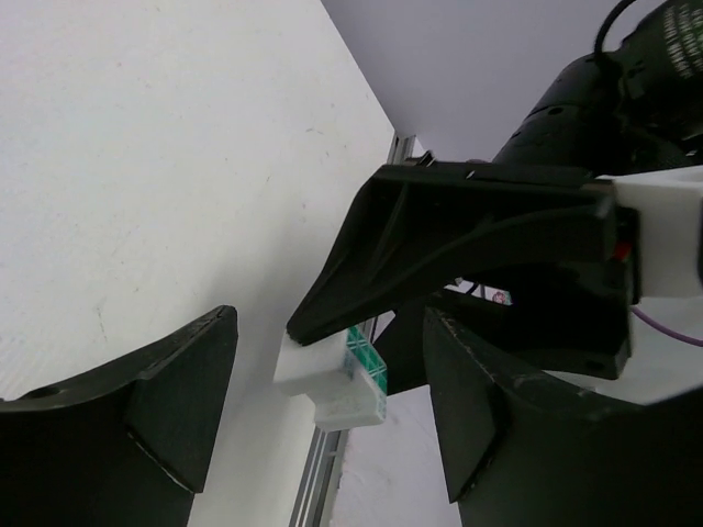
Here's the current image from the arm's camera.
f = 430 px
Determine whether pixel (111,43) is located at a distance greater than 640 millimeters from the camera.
No.

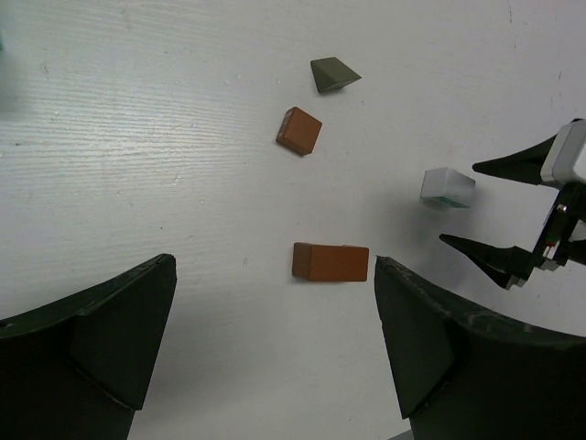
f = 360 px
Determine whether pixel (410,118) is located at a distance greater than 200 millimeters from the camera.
Yes.

